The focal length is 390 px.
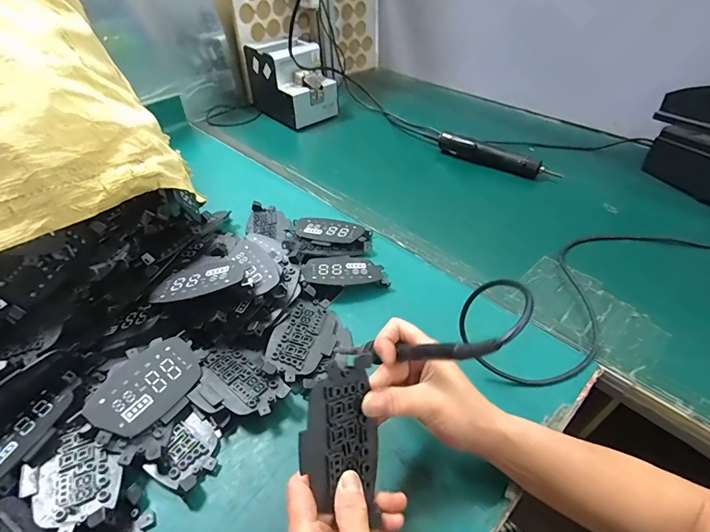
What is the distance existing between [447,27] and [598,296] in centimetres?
112.8

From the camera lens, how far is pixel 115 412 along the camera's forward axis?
355 millimetres

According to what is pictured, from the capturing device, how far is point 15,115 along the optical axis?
0.37 meters

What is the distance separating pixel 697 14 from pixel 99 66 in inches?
44.96

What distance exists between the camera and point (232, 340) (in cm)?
44.0

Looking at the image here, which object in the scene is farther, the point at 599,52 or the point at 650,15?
the point at 599,52

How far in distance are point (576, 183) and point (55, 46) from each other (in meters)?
0.76

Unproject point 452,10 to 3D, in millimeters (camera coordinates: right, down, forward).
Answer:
(298, -783, 1200)

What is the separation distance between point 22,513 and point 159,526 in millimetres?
102

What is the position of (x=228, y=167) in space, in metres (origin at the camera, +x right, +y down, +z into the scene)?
(-0.261, -0.204, 0.808)

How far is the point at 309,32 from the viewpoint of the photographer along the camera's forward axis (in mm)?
1007

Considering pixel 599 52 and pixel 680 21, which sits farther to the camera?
pixel 599 52

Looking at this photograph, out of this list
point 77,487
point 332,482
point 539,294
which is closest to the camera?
point 332,482

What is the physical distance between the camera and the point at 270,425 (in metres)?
0.39

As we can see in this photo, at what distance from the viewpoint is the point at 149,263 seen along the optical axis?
45.8 centimetres

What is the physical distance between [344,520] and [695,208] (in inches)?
29.11

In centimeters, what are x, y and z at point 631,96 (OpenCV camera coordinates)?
(82.5, -50.5, 116.5)

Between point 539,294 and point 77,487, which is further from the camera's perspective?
point 539,294

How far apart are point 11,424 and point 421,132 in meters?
0.81

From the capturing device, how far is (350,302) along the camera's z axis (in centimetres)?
50.2

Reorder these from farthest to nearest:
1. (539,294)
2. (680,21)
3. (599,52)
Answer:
(599,52)
(680,21)
(539,294)

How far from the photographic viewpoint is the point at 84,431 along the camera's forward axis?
0.35 metres

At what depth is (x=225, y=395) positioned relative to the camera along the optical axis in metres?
0.39
